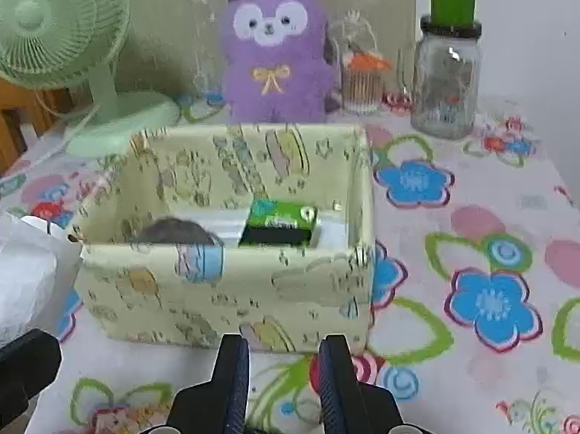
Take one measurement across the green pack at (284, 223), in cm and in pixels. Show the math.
Real size ~ 5.4 cm
Opposite edges: (246, 221), (316, 225)
Apparent size = sqrt((316 - 246)**2 + (225 - 221)**2) = 70 px
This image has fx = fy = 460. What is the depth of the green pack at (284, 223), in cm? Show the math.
Distance from the camera = focal length * real size / apparent size = 460 * 5.4 / 70 = 35.5 cm
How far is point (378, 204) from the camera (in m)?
0.44
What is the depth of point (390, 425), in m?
0.08
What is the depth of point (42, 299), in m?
0.13
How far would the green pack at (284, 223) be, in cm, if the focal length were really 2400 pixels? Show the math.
Distance from the camera = focal length * real size / apparent size = 2400 * 5.4 / 70 = 185.1 cm
